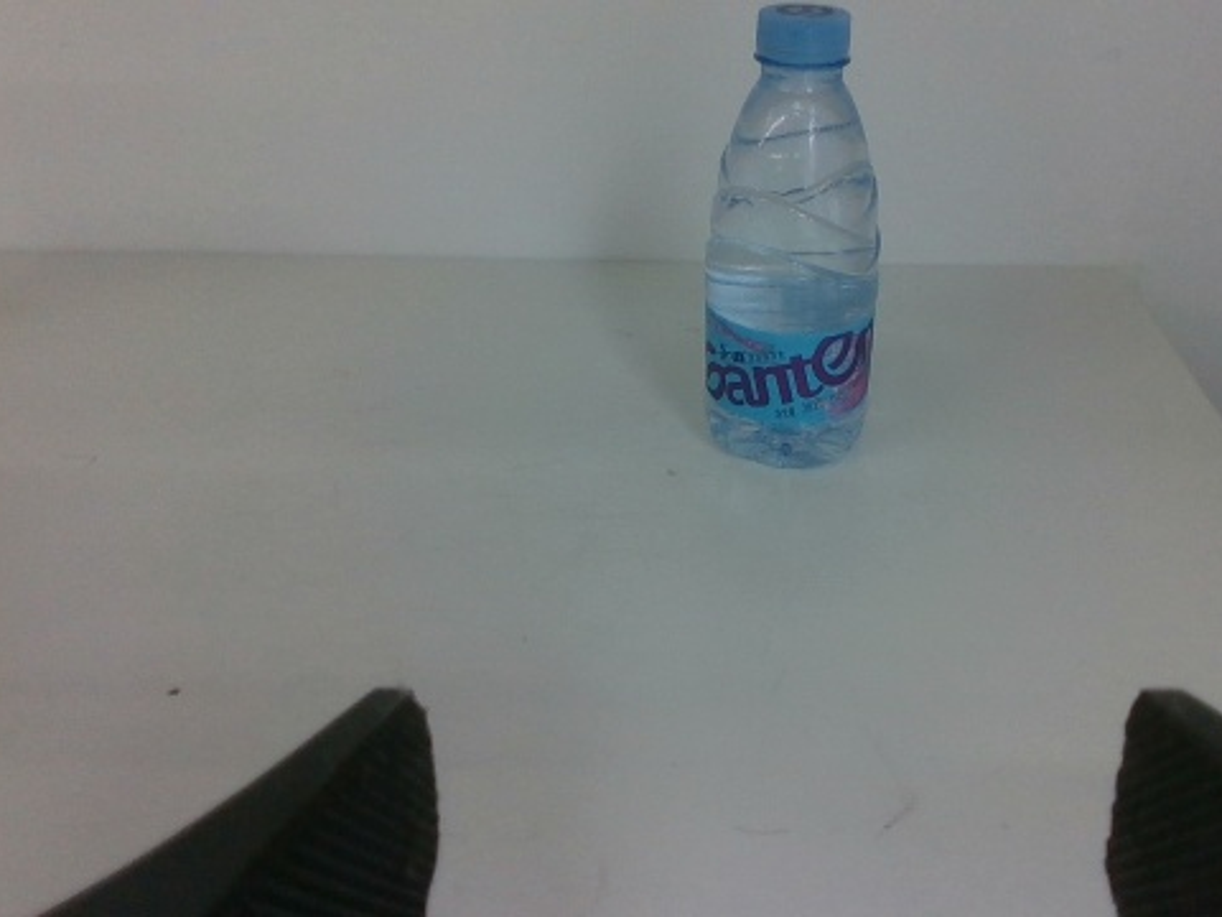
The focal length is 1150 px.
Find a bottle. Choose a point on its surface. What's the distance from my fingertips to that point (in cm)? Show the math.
Where the fingertips would meet: pixel (784, 764), depth ≈ 11.9 cm
Bottle: pixel (790, 258), depth ≈ 41.2 cm
Ahead = object depth − fingertip depth = 41.2 − 11.9 = 29.3 cm
Right of the fingertips ≈ 1.8 cm
Down from the fingertips ≈ -10.3 cm
Straight-line distance = √(ahead² + right² + down²) = √(29.3² + 1.8² + (-10.3)²) = 31.1 cm
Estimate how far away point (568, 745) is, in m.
0.331
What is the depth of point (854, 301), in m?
0.425
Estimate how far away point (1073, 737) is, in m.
0.333
